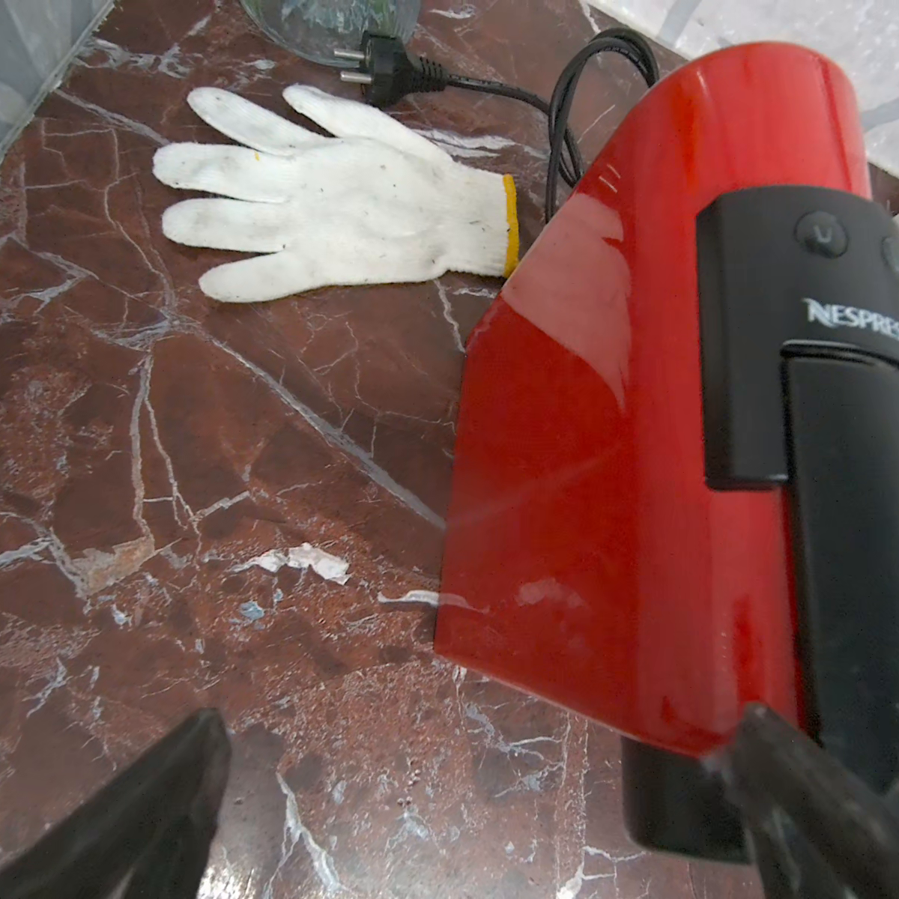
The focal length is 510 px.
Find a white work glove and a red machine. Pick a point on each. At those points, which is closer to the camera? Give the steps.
White work glove: at (360, 207), depth ≈ 30.7 cm
Red machine: at (700, 548), depth ≈ 11.3 cm
Comparison: 11.3 < 30.7
Closer: red machine
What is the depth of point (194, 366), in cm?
26.7
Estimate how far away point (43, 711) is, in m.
0.216
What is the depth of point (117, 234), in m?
0.272
